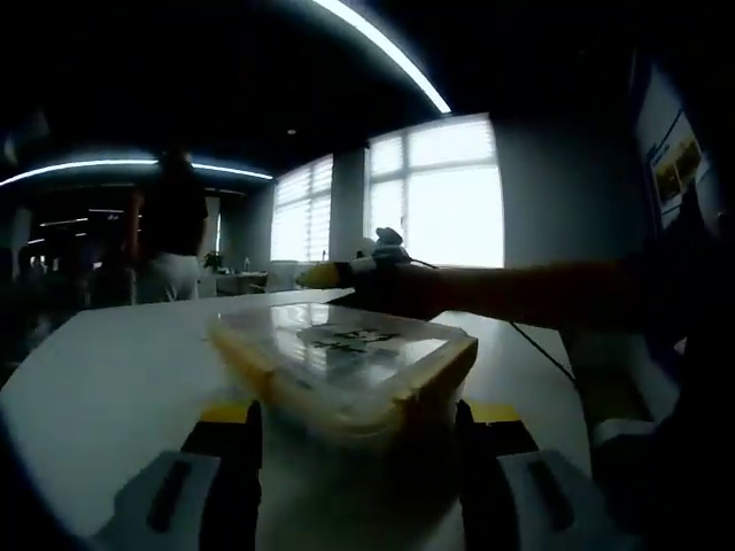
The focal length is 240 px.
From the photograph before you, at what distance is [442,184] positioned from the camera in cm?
230.9

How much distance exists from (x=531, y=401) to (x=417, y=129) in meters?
3.010

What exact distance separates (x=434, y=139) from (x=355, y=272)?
2.679m

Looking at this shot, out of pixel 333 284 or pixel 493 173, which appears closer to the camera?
pixel 333 284

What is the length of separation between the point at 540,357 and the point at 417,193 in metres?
2.494

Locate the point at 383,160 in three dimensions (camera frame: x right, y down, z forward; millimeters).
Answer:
(244, -1643, 2744)

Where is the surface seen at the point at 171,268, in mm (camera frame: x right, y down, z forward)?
(-983, -113, 951)

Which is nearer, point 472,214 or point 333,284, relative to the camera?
point 333,284

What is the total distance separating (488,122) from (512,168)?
0.601m

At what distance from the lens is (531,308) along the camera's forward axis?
0.250m

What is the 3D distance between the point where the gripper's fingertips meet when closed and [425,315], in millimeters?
241

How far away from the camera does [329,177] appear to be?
132.98 inches

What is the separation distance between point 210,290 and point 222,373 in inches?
131.15

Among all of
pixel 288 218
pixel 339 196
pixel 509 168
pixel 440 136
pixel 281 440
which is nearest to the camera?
pixel 281 440

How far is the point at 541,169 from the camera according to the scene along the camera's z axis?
1.601m

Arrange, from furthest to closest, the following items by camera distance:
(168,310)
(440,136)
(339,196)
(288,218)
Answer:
(288,218), (339,196), (440,136), (168,310)

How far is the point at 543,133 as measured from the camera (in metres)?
1.481

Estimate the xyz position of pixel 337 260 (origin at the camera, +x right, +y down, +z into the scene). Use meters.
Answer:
(-0.373, -0.421, 3.360)

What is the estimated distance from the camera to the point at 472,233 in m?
2.179

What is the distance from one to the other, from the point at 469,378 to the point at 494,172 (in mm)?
2367

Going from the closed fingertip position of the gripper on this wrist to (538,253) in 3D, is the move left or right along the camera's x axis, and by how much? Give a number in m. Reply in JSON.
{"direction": "right", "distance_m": 1.586}

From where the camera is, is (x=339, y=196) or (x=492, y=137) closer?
(x=492, y=137)

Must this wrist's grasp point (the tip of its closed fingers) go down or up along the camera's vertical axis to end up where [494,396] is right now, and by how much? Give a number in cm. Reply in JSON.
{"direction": "down", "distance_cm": 8.0}

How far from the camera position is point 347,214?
3.167 meters

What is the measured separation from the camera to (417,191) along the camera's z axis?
2.507 meters

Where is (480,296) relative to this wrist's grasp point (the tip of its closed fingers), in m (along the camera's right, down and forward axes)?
(0.154, -0.042, 0.164)

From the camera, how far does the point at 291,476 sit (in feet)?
0.430
